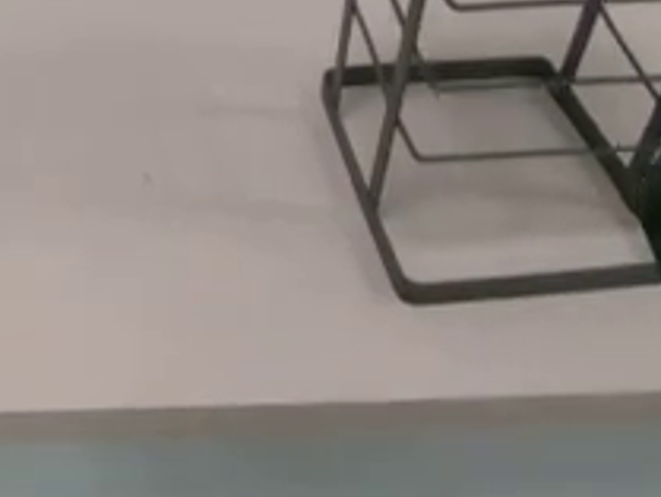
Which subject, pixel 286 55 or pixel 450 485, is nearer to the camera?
pixel 450 485

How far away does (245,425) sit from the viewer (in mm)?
342

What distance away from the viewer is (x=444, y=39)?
509 mm

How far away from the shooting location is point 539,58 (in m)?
0.493

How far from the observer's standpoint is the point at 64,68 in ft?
1.521

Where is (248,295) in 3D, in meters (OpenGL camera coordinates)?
(-0.032, -0.018, -0.373)

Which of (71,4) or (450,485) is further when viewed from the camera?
(71,4)

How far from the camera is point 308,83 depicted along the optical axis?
473 mm

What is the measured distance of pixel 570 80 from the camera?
0.465 metres

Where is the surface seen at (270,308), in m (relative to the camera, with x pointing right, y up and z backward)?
(-0.023, -0.022, -0.369)

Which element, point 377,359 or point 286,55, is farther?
point 286,55

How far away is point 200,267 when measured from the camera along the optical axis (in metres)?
0.380

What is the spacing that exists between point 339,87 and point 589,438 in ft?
0.609

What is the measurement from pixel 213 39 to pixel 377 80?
81 millimetres

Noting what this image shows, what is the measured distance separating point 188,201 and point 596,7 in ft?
0.630

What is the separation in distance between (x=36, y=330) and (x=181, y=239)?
0.070 meters

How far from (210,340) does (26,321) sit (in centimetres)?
6.4

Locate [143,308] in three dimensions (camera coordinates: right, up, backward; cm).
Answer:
(-6.8, -2.2, -35.9)

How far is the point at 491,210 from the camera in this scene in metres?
0.421

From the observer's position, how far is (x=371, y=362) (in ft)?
1.183

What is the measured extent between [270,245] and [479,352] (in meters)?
0.087
